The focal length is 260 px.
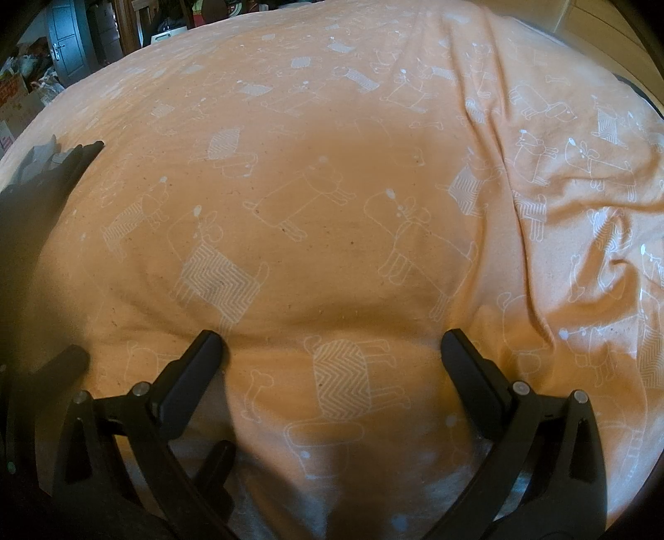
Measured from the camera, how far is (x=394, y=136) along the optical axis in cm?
15.2

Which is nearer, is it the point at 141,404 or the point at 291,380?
the point at 141,404

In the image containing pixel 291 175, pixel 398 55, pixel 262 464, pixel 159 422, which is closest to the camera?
pixel 159 422

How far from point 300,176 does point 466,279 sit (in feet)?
0.339

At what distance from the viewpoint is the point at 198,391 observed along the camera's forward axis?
0.275ft

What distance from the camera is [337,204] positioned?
0.414ft

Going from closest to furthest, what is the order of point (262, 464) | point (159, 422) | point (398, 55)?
point (159, 422), point (262, 464), point (398, 55)

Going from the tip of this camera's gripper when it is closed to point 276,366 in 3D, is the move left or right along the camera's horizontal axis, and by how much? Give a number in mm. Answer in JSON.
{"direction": "left", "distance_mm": 23}

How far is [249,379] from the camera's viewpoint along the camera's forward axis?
97 mm

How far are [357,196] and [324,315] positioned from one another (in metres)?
0.063

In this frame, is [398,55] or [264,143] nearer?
[264,143]

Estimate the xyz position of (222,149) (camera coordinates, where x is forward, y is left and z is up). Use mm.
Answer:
(148, 70, 78)

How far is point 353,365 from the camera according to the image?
0.100 meters

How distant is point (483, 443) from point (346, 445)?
0.065 meters

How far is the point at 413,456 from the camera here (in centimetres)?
8.1

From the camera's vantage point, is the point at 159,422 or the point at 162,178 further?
the point at 162,178

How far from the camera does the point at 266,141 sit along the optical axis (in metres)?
0.151

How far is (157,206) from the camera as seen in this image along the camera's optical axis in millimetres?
128

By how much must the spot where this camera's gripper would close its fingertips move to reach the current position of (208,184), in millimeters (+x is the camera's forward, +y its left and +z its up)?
(5, 71, 84)

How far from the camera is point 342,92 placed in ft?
0.590

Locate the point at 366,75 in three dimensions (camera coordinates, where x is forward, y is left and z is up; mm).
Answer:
(192, -38, 182)

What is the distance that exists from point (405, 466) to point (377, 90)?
0.257 m

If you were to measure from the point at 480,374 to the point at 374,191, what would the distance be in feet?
0.334

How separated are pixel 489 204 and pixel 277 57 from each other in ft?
0.921

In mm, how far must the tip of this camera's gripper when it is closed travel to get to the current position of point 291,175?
90

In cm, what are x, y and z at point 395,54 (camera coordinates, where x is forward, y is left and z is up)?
(20.5, -7.6, 23.7)

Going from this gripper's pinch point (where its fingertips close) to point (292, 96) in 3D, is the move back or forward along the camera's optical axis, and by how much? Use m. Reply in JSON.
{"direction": "forward", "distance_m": 0.049}
